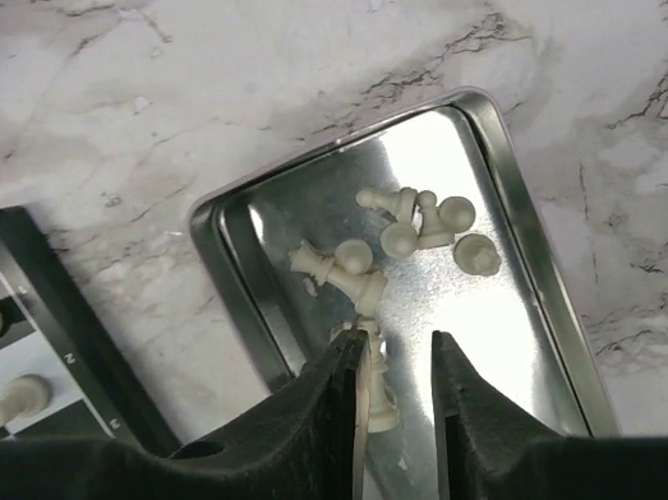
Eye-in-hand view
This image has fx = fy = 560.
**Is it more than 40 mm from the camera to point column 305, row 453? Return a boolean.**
True

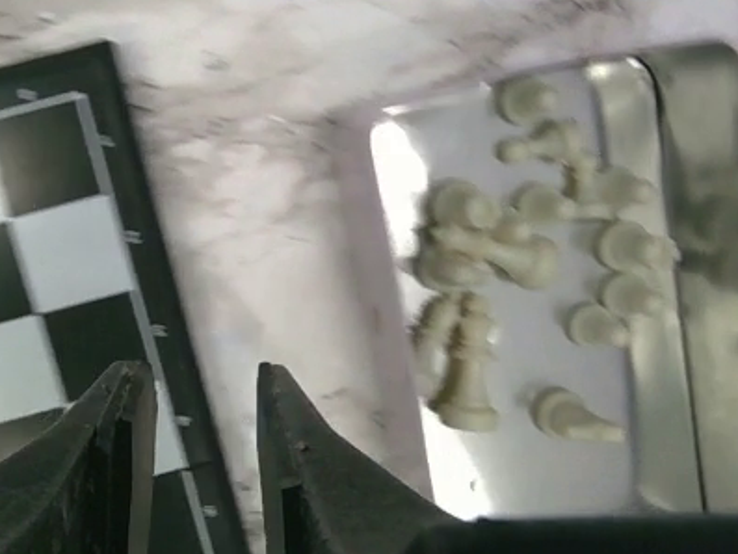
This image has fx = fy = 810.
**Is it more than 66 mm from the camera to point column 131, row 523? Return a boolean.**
True

